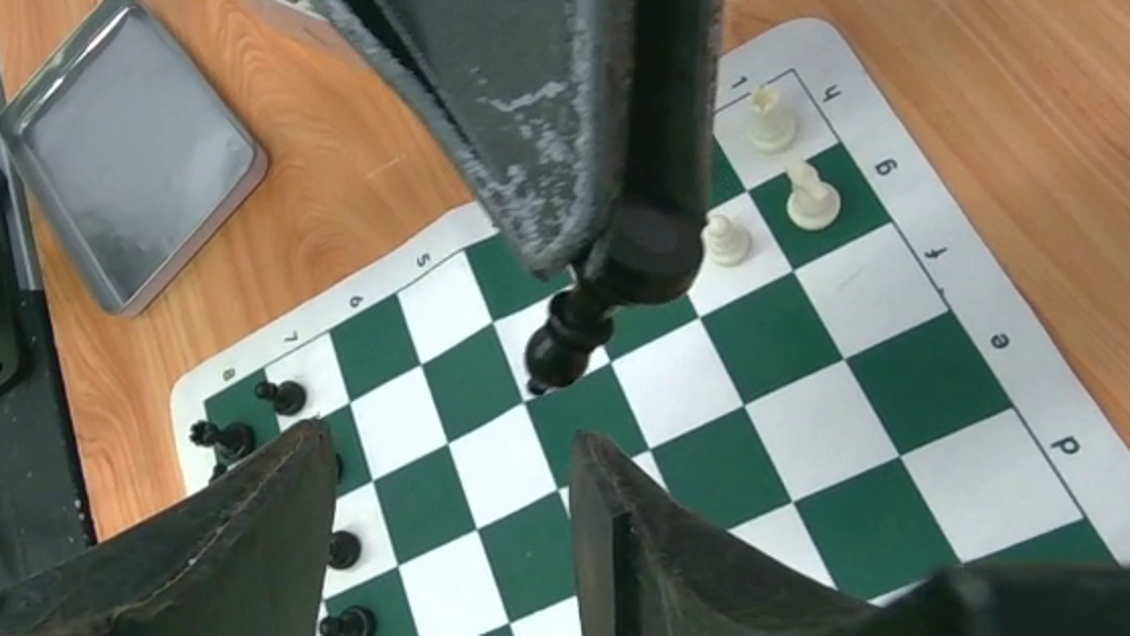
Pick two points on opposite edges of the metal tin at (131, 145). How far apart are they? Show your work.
True span ≈ 12.1 cm
Opposite edges: (52, 225), (201, 76)
Span in pixels = √((201 − 52)² + (225 − 76)²) = 211 px
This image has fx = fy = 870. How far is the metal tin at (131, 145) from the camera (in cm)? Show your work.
Distance from the camera = focal length × true span ÷ span in pixels = 870 × 12.1 ÷ 211 = 49.9 cm
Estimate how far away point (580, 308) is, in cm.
11.8
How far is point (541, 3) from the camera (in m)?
0.103
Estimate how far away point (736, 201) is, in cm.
33.0
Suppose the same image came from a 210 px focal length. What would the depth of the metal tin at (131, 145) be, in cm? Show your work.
Distance from the camera = focal length × true span ÷ span in pixels = 210 × 12.1 ÷ 211 = 12.0 cm
